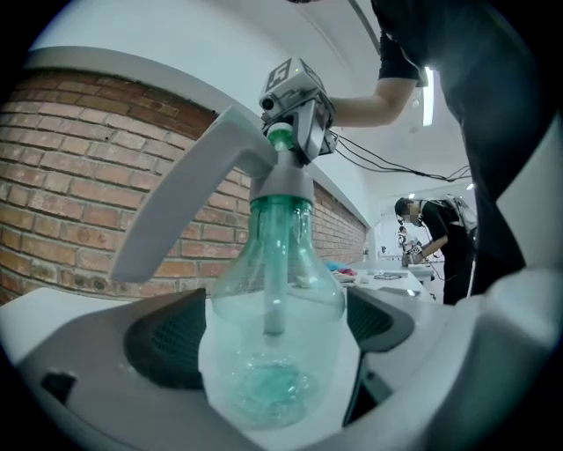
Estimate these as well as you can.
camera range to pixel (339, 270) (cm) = 75.7
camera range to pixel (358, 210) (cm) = 151.4
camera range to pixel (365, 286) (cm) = 49.8
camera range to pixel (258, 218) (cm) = 11.2
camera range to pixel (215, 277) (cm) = 39.1
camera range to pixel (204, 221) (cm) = 39.1
